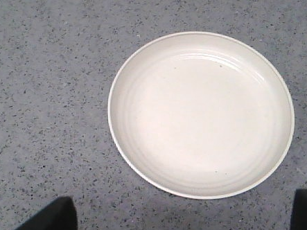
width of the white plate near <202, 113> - 0.194 metres
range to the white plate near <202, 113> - 0.377 metres
